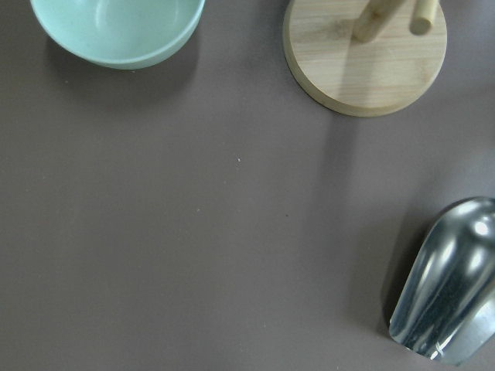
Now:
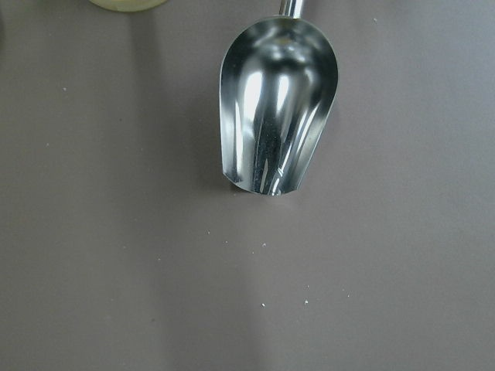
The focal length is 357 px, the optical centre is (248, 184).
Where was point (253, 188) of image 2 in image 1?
[405, 342]
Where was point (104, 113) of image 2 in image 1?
[272, 201]
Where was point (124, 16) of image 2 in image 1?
[327, 112]
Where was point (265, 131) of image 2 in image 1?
[443, 294]
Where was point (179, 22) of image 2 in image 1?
[381, 142]
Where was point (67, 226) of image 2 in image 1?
[188, 305]
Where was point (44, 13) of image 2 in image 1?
[246, 73]
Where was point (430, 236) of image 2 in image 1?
out of view
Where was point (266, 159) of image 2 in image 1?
[433, 324]
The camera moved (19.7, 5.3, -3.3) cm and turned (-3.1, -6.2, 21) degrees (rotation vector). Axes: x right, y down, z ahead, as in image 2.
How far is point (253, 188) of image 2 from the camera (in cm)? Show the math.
Same point in image 1: (405, 342)
Lens distortion: small
Corrected for the turn = (405, 342) rotated by (3.1, 6.2, -21) degrees = (496, 253)
Shift in x = 496 - 253 = 243 px
Pixels from centre = 496 - 248 = 248 px
Depth = (focal length * move right - pixels from centre * move ahead) / shift = (357 * 19.7 - 248 * (-3.3)) / 243 = (7032.9 - (-818.4)) / 243 = 7851.3 / 243 = 32.3 cm
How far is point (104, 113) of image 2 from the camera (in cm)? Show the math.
Same point in image 1: (272, 201)
Lens distortion: small
Corrected for the turn = (272, 201) rotated by (3.1, 6.2, -21) degrees = (311, 165)
Shift in x = 311 - 104 = 207 px
Pixels from centre = 311 - 248 = 63 px
Depth = (focal length * move right - pixels from centre * move ahead) / shift = (357 * 19.7 - 63 * (-3.3)) / 207 = (7032.9 - (-207.9)) / 207 = 7240.8 / 207 = 35.0 cm
